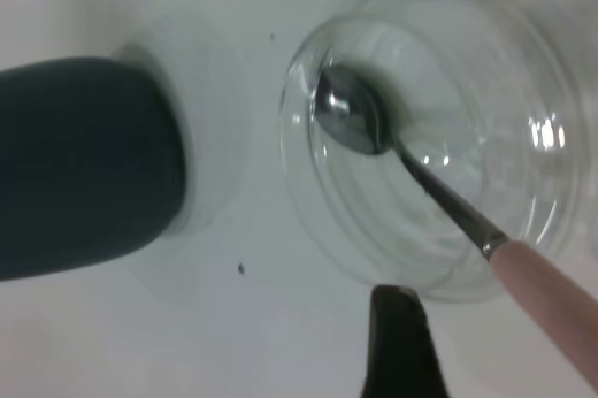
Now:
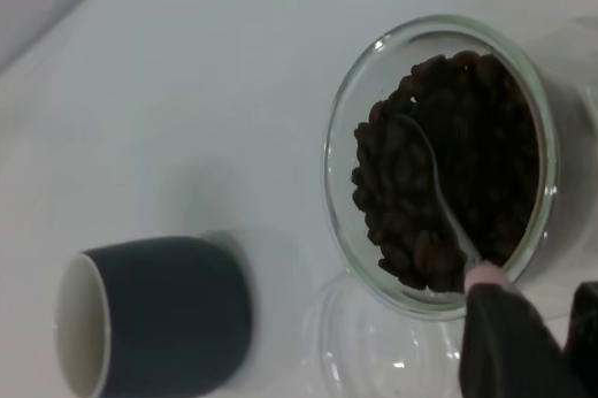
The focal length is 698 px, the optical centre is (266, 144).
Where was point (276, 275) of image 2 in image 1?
[197, 76]
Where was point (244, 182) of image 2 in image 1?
out of view
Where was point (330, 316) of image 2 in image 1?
[268, 107]
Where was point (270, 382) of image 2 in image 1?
[217, 214]
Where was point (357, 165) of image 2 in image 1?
out of view
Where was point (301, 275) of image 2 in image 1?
[225, 64]
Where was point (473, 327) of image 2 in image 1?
on the gripper
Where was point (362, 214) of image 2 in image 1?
out of view
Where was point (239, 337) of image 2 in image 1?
[167, 167]
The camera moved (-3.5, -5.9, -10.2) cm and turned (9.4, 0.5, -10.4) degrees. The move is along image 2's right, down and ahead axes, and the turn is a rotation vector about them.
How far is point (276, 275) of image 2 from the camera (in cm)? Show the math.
Match in image 1: (197, 76)
Lens distortion: small
Corrected for the turn = (197, 76) rotated by (-9.4, -0.5, 10.4) degrees = (194, 178)
Shift in y = 178 - 275 = -97 px
Pixels from centre = 178 - 144 = 34 px
Depth = (focal length * move down - pixels from centre * move ahead) / shift = (698 * (-5.9) - 34 * (-10.2)) / (-97) = (-4118.2 - (-346.8)) / (-97) = -3771.4 / (-97) = 38.9 cm
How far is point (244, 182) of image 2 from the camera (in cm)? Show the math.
Match in image 1: out of view, so can't triangulate
Estimated depth ≈ 41.4 cm
